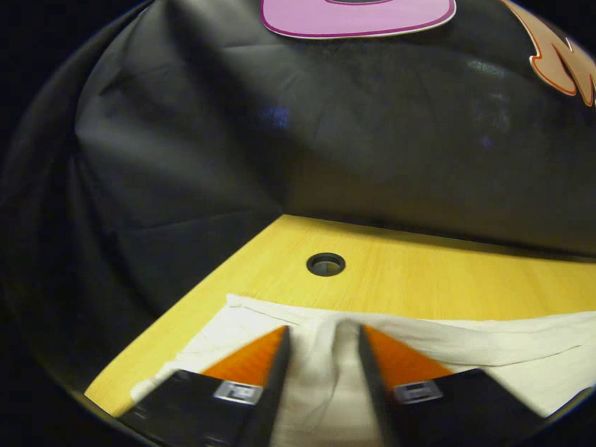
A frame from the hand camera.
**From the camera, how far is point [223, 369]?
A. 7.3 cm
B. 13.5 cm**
A

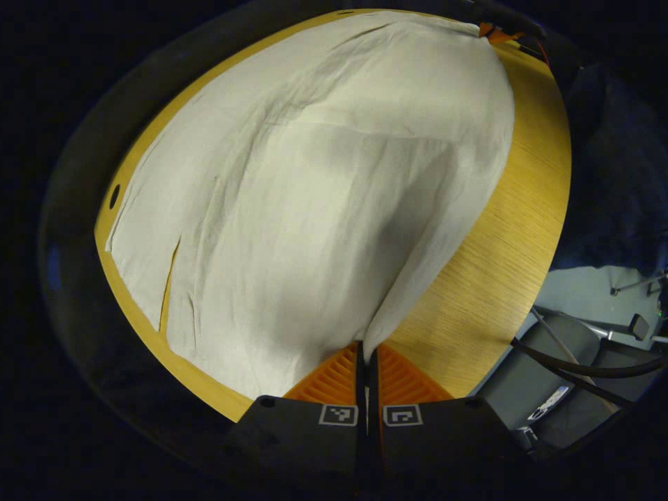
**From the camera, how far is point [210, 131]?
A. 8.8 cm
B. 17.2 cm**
B

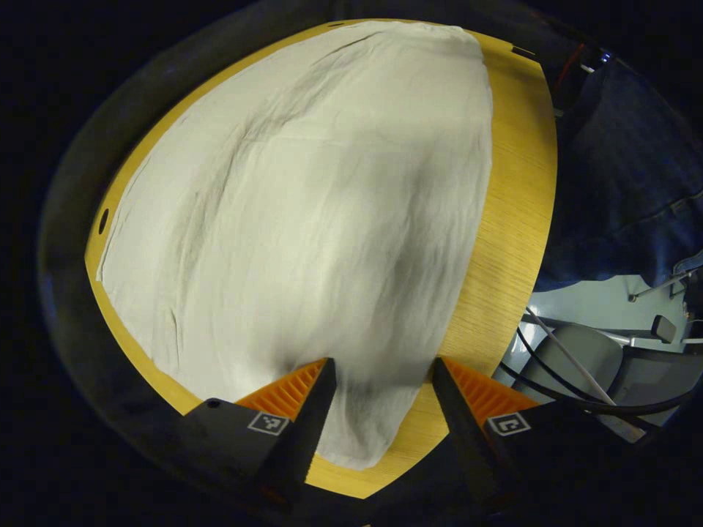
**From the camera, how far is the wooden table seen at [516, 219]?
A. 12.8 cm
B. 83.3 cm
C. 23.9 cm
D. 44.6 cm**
A

